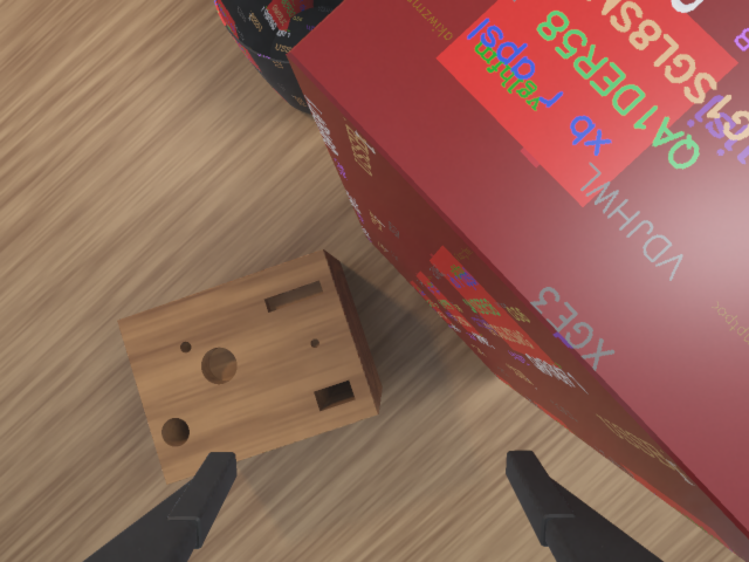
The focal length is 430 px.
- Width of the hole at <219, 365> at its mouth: 0.8 inches
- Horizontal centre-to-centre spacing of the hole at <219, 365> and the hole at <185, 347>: 0.9 inches
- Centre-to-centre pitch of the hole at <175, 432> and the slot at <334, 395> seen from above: 3.6 inches
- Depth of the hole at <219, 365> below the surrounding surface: 0.4 inches
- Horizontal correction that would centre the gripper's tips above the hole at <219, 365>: 3.6 inches
